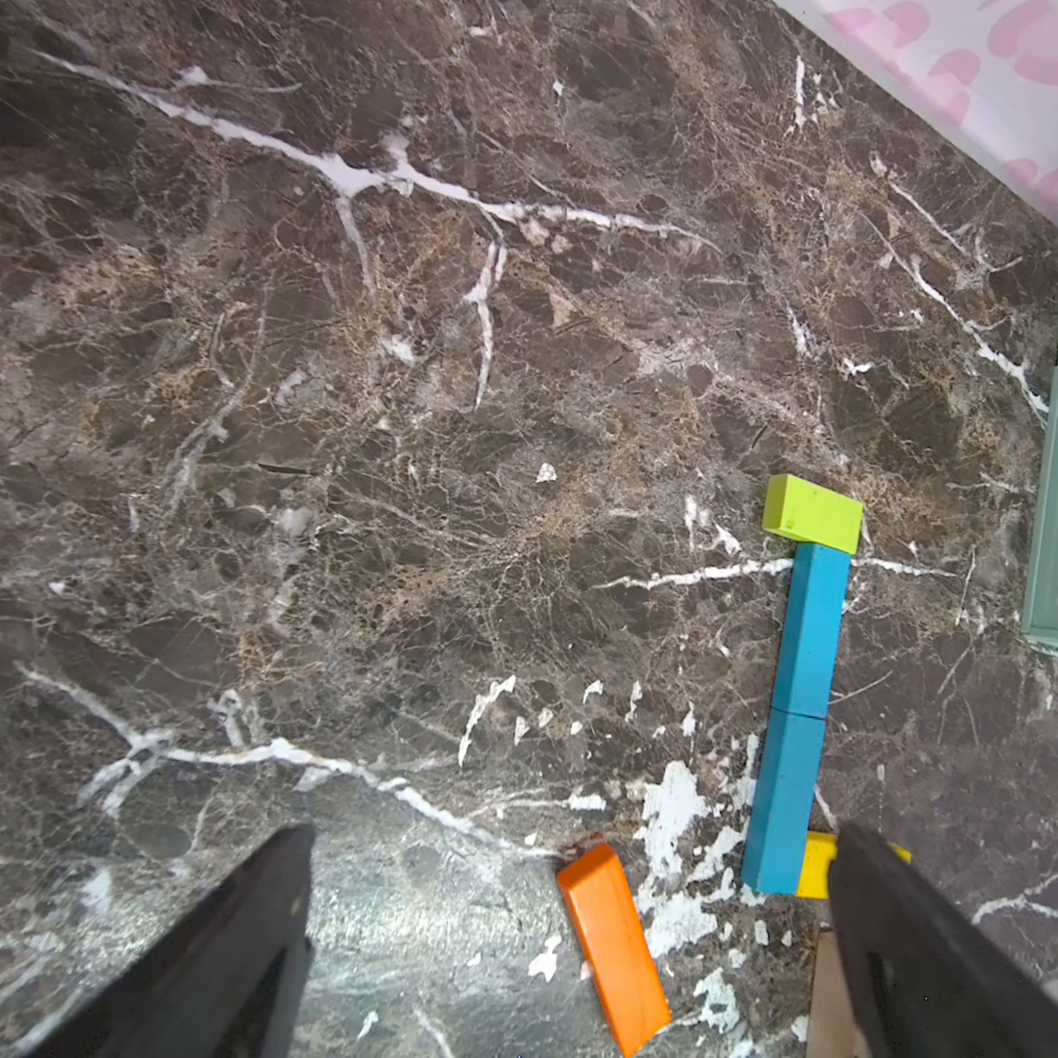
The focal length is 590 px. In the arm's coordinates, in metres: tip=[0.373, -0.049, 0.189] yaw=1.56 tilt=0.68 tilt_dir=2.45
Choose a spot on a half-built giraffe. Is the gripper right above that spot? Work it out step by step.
Half-built giraffe: at (808, 642)
Going straight down, the gripper lands at: (385, 674)
Gap right in the image ≈ 0.225 m
Gap up in the image ≈ 0.001 m
Image right, in the arm's axes = (cos(yaw), sin(yaw)) = (cos(1.56), sin(1.56)) = (0.011, 1.000)
Image up, in the arm's axes = (-sin(yaw), cos(yaw)) = (-1.000, 0.011)
Move = gap right × image right + gap up × image up = 0.225 × (0.011, 1.000) + 0.001 × (-1.000, 0.011) = (0.001, 0.225) m
Goal = tip + move = (0.373, -0.049) + (0.001, 0.225) = (0.374, 0.176) m
Distance to move = √(0.001² + 0.225²) = 0.225 m
Lined up (within 0.02 m)? 0.225 ≥ 0.02, so no
